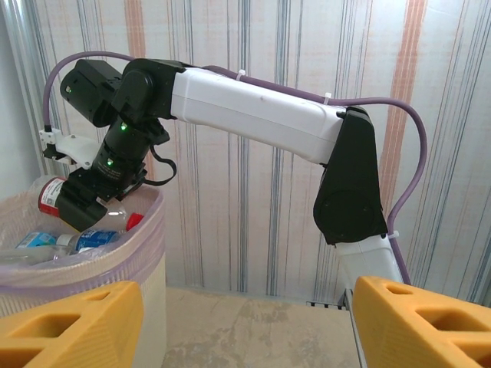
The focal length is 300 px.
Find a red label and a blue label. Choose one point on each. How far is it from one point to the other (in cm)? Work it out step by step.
Red label: at (48, 195), depth ≈ 44.4 cm
Blue label: at (34, 239), depth ≈ 45.6 cm
Offset across the image ≈ 7.4 cm
Depth offset = 45.6 - 44.4 = 1.2 cm
Distance = sqrt(offset across the image^2 + depth offset^2) = sqrt(7.4^2 + 1.2^2) = 7.5 cm
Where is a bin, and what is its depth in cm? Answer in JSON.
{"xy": [135, 258], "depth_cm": 36.0}
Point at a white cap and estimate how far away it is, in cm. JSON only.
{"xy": [64, 239], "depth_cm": 46.1}
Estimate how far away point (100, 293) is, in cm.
8.2
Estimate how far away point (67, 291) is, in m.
0.296
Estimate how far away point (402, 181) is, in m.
0.604
